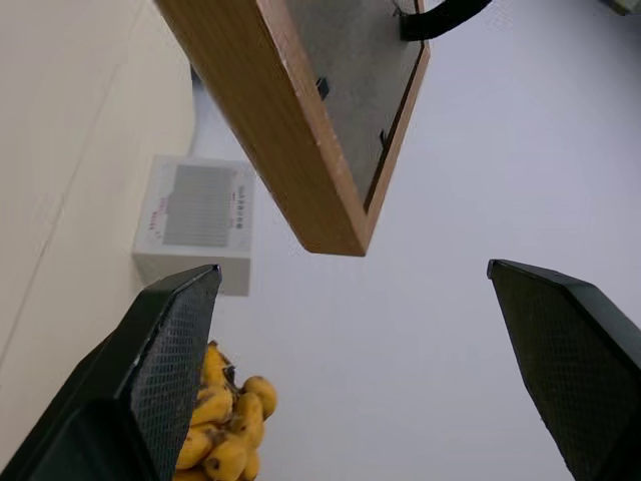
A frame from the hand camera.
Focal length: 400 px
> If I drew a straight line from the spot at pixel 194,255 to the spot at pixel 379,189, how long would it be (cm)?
36.5 centimeters
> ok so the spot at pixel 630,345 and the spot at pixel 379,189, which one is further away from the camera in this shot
The spot at pixel 379,189
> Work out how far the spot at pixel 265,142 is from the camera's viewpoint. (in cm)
10.0 centimeters
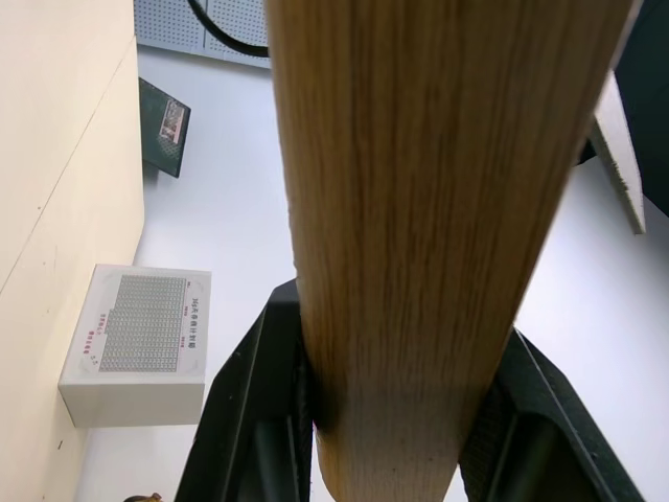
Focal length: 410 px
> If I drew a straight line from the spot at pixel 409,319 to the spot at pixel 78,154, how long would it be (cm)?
49.8 centimeters
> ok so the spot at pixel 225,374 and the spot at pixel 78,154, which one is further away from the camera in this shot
The spot at pixel 78,154
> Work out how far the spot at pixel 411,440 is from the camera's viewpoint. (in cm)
7.0 centimeters
